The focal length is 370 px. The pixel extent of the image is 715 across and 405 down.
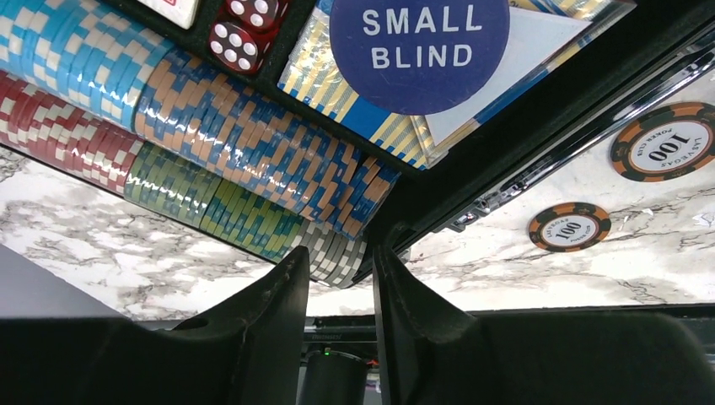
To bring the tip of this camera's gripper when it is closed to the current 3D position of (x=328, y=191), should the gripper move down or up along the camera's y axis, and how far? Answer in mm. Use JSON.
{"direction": "up", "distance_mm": 25}

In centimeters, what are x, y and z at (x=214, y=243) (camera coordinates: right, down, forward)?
(-10.8, 2.7, 27.0)

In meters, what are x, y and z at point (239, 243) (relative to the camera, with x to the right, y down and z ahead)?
(-0.058, 0.018, 0.174)

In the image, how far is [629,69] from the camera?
92 mm

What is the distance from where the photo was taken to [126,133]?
147 millimetres

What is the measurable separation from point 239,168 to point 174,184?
1.54 inches

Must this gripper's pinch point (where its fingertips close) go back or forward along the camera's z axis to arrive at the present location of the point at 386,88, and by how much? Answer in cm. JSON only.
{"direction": "back", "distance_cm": 3.9}

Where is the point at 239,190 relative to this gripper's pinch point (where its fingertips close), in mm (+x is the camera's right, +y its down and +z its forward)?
(-47, -26, 13)

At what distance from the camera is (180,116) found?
124mm

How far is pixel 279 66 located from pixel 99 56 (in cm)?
5.6

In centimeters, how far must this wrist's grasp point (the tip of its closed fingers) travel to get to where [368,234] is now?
3.4

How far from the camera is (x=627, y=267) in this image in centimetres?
21.7

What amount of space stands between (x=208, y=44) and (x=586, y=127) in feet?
0.48

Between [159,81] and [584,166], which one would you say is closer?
[159,81]

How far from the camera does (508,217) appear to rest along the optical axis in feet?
0.66

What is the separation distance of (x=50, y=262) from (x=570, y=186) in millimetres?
438

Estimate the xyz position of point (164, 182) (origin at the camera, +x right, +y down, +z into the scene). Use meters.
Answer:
(-0.083, -0.010, 0.153)

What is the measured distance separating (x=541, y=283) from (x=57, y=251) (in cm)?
40.0

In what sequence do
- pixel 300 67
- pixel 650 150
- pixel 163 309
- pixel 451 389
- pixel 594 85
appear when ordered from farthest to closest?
pixel 163 309
pixel 650 150
pixel 300 67
pixel 594 85
pixel 451 389

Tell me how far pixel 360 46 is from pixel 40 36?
0.10 metres

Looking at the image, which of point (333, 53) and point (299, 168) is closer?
point (333, 53)

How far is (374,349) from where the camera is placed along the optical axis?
36.5 centimetres

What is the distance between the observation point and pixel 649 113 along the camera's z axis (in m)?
0.14

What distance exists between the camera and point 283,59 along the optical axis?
0.404ft

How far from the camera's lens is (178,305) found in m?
0.37

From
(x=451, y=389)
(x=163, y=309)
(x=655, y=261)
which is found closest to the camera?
(x=451, y=389)
